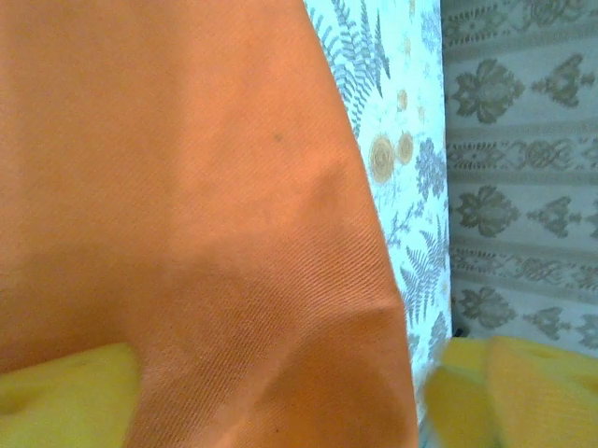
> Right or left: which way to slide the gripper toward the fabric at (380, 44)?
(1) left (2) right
2
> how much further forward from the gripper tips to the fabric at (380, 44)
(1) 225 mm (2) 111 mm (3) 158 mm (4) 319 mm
1
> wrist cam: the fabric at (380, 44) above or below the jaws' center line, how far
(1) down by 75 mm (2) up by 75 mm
2
